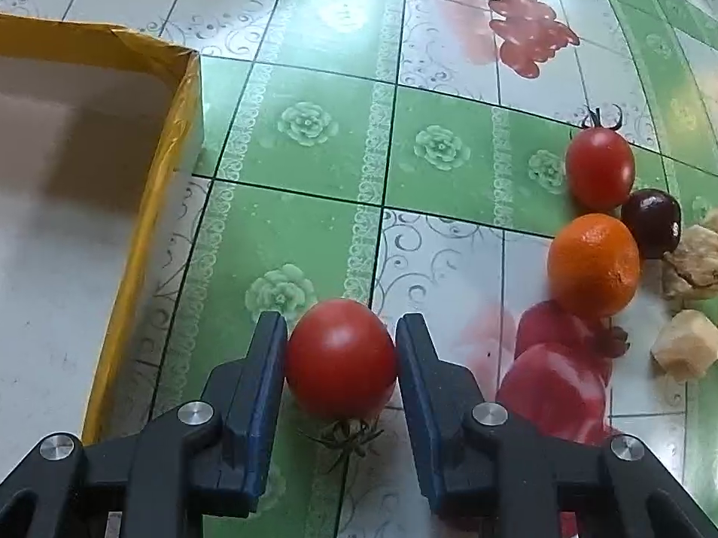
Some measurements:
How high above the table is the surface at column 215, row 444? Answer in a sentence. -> Its height is 5.7 cm.
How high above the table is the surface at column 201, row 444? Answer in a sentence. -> Its height is 5.9 cm.
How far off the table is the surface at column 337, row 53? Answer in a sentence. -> Its height is 0.0 cm.
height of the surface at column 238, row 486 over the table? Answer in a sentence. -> Its height is 6.3 cm.
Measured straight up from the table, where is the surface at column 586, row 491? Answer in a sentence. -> Its height is 7.3 cm.
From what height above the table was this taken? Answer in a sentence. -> It's 14.4 cm up.
